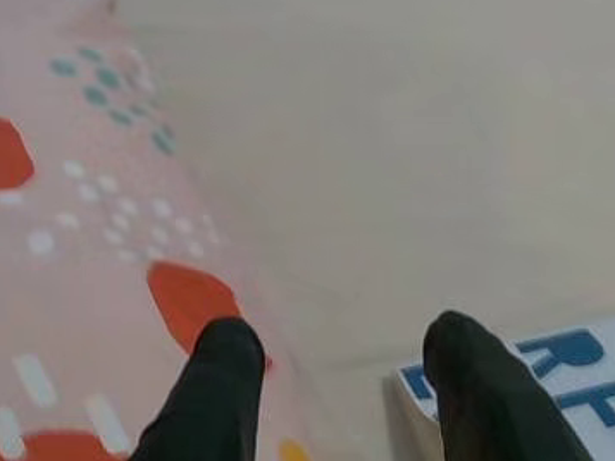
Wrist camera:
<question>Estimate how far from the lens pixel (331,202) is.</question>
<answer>42.7 centimeters</answer>
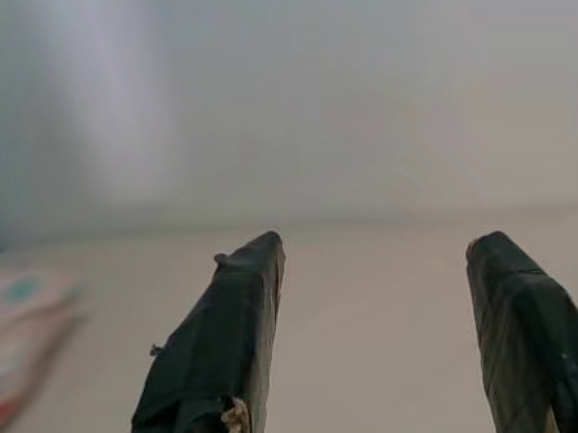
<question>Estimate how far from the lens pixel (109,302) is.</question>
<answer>82.6 centimeters</answer>
